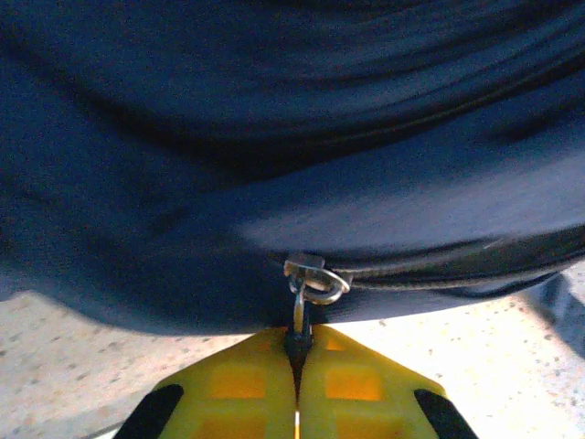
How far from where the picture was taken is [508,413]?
0.585 feet

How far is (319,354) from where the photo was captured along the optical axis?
0.075 metres

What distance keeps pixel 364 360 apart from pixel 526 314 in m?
0.166

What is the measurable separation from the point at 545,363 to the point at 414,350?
3.03 inches

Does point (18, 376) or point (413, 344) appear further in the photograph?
point (413, 344)

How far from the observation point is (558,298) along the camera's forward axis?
0.641 feet

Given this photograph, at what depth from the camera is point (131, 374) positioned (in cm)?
15.1

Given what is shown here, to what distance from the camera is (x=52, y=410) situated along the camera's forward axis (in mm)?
143

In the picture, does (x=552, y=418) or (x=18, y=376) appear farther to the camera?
(x=552, y=418)

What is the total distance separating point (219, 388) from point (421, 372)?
0.139 m

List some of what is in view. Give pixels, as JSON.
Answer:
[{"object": "slider", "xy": [315, 279]}]

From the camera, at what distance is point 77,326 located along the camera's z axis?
151 mm

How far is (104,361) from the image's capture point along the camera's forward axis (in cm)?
15.0

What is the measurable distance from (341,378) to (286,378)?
12 mm

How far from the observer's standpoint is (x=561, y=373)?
18.9 centimetres

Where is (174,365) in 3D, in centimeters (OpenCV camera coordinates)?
(-5.2, 6.4, 15.5)

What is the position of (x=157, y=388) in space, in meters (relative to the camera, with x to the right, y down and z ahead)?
(-0.024, 0.030, 0.063)

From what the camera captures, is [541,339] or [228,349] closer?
[228,349]
